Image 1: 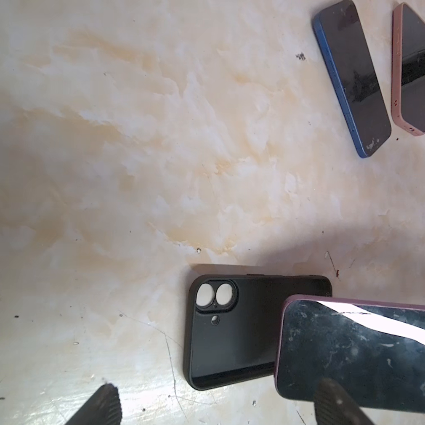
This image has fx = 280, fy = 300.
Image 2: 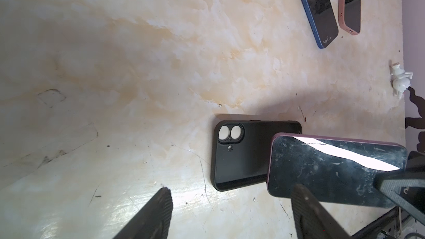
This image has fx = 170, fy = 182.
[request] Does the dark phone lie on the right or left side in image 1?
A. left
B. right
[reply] B.
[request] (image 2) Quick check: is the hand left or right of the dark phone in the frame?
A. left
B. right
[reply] A.
